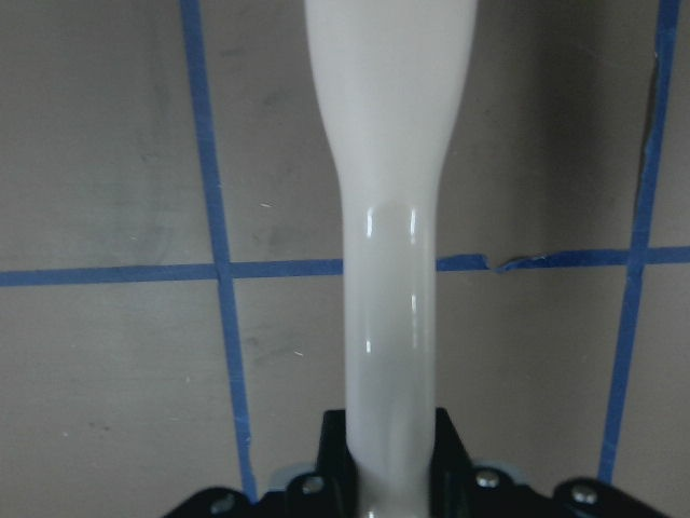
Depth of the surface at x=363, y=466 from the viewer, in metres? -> 0.120 metres.
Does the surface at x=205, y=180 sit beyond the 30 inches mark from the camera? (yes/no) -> No.
